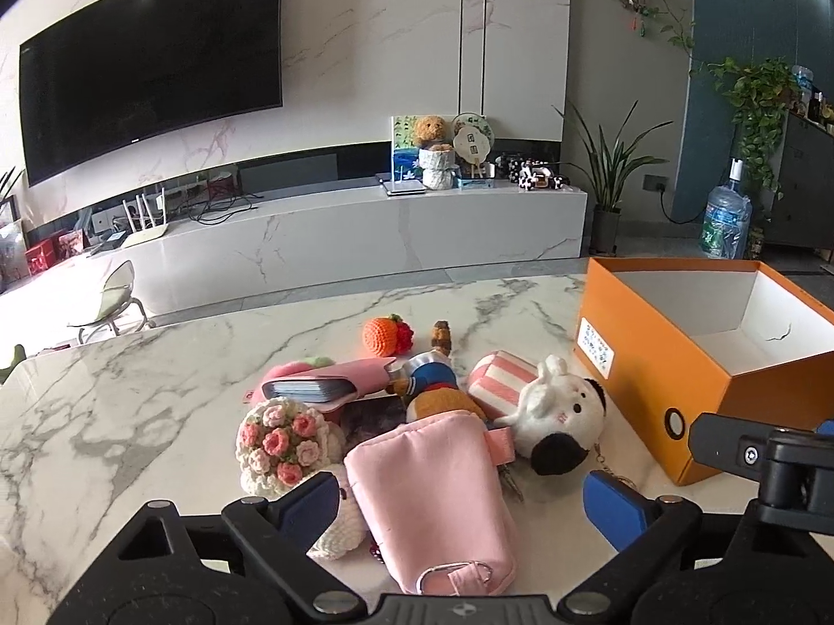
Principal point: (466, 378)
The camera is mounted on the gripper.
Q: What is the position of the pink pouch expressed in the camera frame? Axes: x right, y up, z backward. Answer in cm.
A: -1.8, -7.4, -25.3
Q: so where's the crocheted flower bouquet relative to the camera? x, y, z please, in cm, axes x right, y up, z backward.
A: -11.7, -4.5, -25.7
